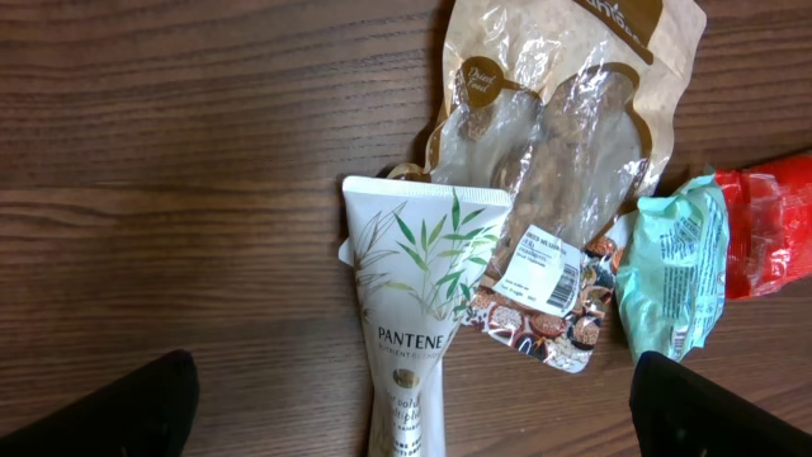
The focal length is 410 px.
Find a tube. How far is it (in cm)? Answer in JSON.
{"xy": [424, 226], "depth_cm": 19.7}
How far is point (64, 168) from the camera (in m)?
0.185
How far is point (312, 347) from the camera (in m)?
0.226
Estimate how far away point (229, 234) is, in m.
0.206
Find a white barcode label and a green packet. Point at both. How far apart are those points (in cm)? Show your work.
White barcode label: at (539, 283), depth ≈ 21.8 cm
Green packet: at (669, 291), depth ≈ 23.9 cm
Difference in the image plane ≈ 8.3 cm
Depth difference = 23.9 - 21.8 = 2.1 cm
Distance = √(difference in the image plane² + depth difference²) = √(8.3² + 2.1²) = 8.6 cm
